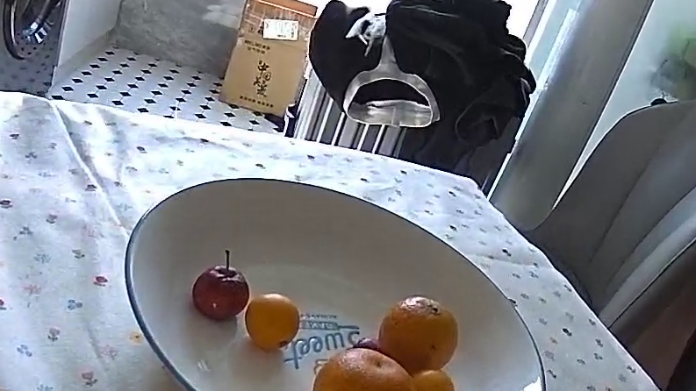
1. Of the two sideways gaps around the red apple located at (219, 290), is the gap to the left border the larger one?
No
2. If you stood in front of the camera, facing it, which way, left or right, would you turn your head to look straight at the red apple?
Right
